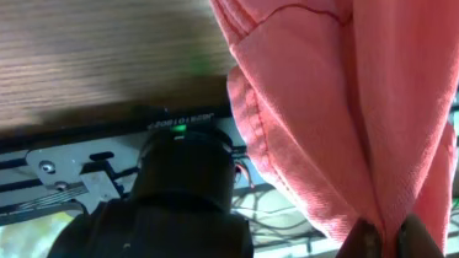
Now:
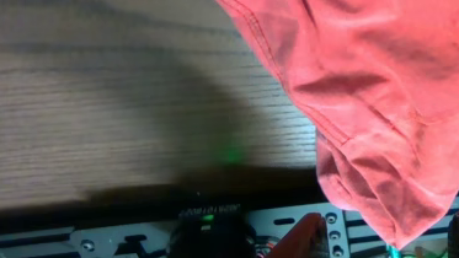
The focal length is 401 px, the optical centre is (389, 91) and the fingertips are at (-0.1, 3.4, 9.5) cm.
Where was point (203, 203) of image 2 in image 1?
[173, 114]
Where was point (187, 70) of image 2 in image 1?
out of view
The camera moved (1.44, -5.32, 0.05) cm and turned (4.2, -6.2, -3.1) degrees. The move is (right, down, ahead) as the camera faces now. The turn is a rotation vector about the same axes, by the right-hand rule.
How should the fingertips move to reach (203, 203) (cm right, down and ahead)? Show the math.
Same point in image 1: (173, 114)
Lens distortion: small
Without the rotation = (173, 114) rotated by (-4.2, 6.2, 3.1) degrees = (223, 132)
Parallax in y = 132 - 203 = -71 px
Pixels from centre = 132 - 91 = 41 px
Depth = (focal length × move down - pixels from centre × move ahead) / parallax = (401 × (-5.32) - 41 × 0.05) / (-71) = (-2133.32 - 2.05) / (-71) = -2135.37 / (-71) = 30.1 cm
Right of the camera = (x - centre x) × depth / focal length = (203 - 389) × 30.1 / 401 = -14.0 cm
Down from the camera = (y - centre y) × depth / focal length = (203 - 91) × 30.1 / 401 = 8.4 cm
Offset = (right, down, depth) - fingertips = (-14.0, 8.4, 30.1) - (-0.1, 3.4, 9.5) = (-13.9, 5.0, 20.6) cm
Between the fingers? no
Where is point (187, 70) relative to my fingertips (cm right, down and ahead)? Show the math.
Same point in image 1: out of view, so can't triangulate
Estimated depth ≈ 26.8 cm
Right of the camera = (x - centre x) × depth / focal length = (187 - 389) × 26.8 / 401 = -13.5 cm
Down from the camera = (y - centre y) × depth / focal length = (70 - 91) × 26.8 / 401 = -1.4 cm
Offset = (right, down, depth) - fingertips = (-13.5, -1.4, 26.8) - (-0.1, 3.4, 9.5) = (-13.4, -4.8, 17.3) cm
Between the fingers? no
